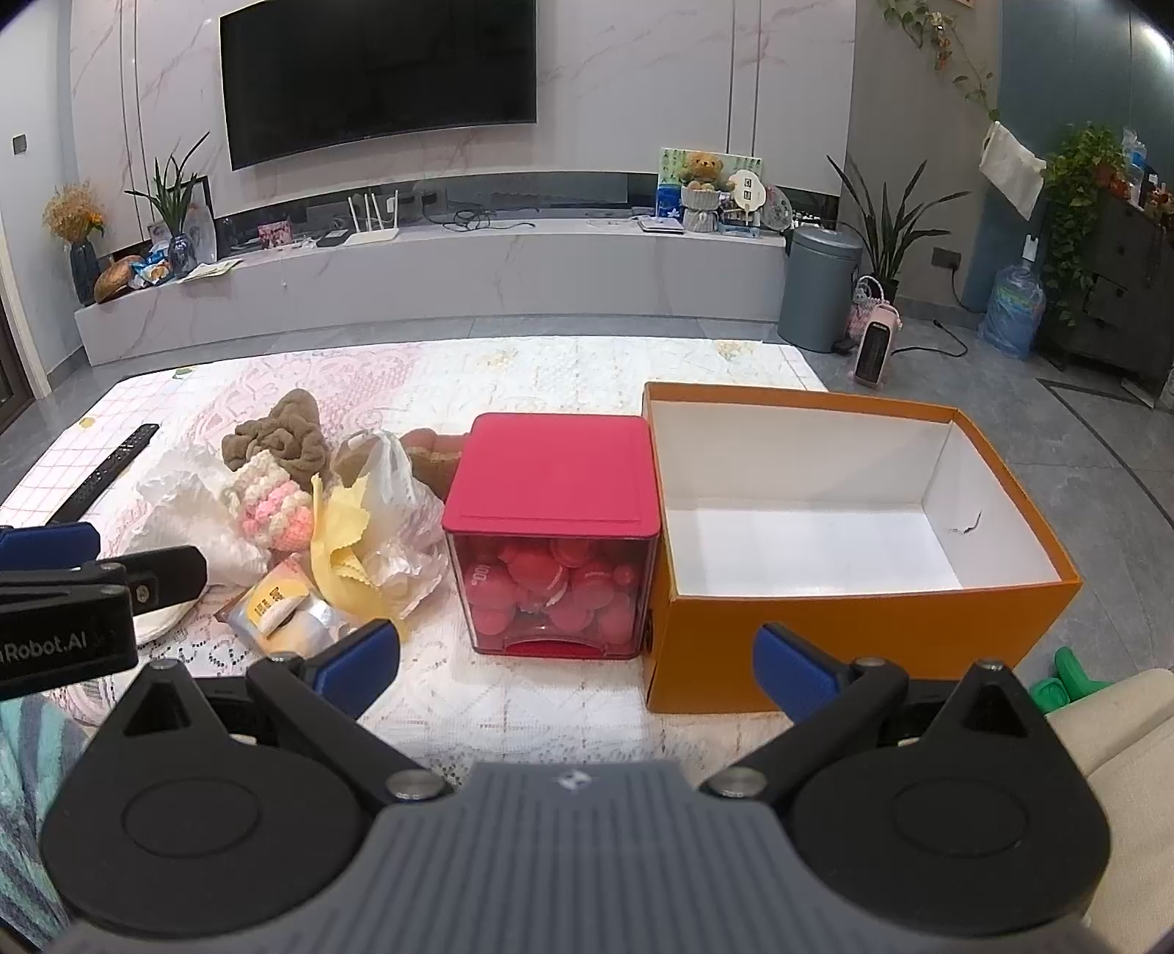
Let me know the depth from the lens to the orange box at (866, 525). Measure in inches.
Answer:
17.3 in
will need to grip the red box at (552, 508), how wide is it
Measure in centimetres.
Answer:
10.9 cm
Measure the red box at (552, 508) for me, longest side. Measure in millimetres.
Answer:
159 mm
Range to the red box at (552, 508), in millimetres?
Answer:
297 mm
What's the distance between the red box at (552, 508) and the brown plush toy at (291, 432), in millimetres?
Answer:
315 mm
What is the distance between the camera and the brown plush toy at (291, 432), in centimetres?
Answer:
46.7 cm
